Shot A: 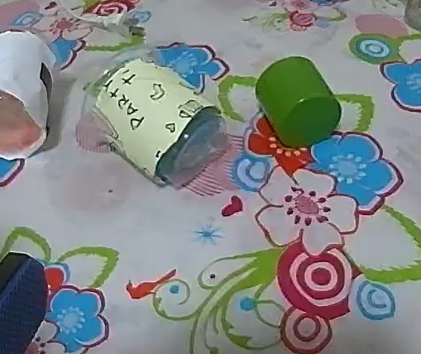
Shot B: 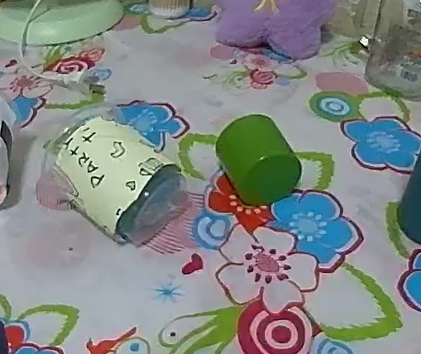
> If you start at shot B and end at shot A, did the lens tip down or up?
down
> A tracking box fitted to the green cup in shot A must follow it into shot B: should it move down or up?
down
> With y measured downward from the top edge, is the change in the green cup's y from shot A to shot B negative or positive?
positive
